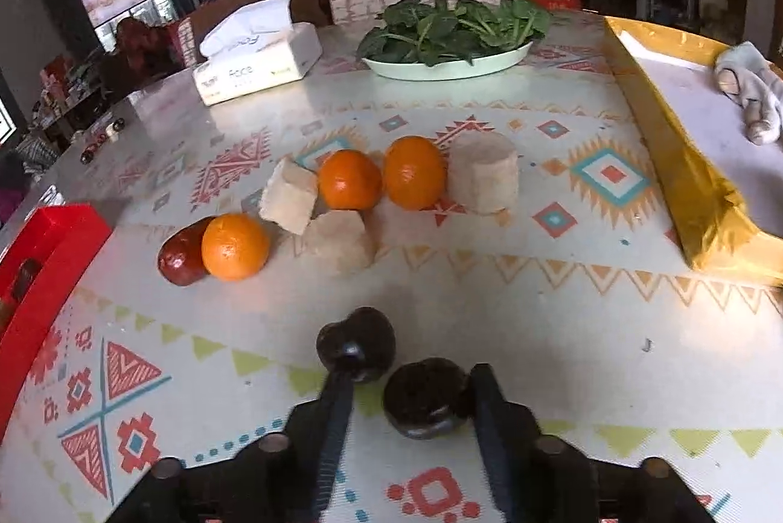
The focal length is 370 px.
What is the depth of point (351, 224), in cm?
16.5
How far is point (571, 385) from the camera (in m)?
0.12
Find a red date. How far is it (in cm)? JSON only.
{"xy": [181, 259], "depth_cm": 17.0}
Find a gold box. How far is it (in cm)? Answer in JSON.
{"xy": [697, 198], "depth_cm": 12.5}
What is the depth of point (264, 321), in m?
0.16
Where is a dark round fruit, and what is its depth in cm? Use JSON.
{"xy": [427, 398], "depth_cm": 10.8}
